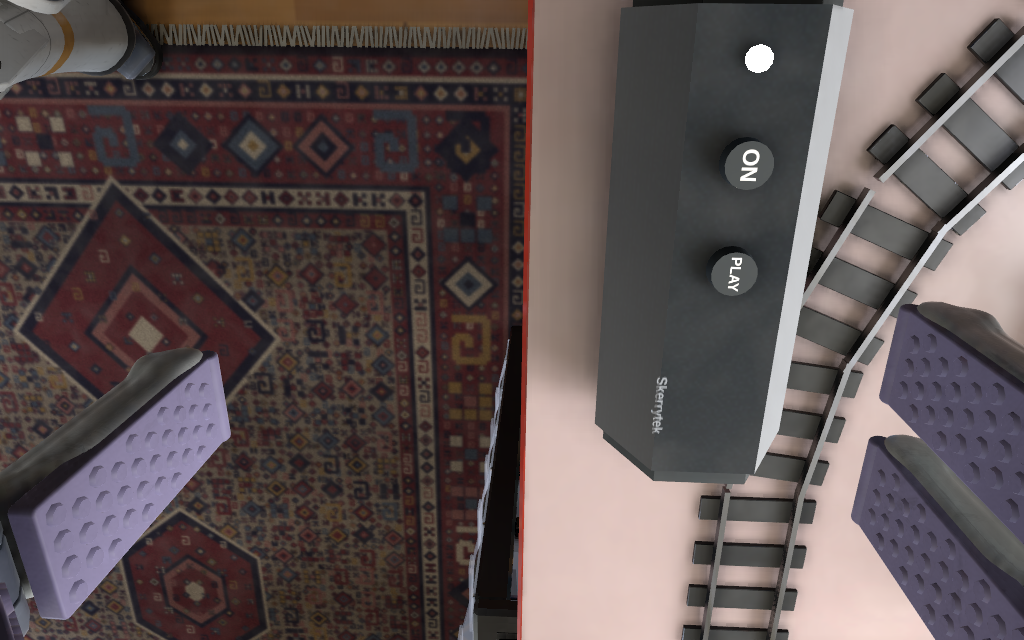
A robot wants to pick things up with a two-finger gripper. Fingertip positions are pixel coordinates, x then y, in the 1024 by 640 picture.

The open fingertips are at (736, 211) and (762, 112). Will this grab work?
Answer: Yes

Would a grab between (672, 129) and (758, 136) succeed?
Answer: No

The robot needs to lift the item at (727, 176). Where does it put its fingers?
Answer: [[711, 209], [779, 113]]

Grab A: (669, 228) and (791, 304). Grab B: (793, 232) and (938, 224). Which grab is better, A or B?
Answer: A

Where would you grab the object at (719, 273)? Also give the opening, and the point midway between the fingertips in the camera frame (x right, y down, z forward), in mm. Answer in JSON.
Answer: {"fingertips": [[688, 299], [775, 235]], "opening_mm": 39, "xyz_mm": [83, -20, 262]}

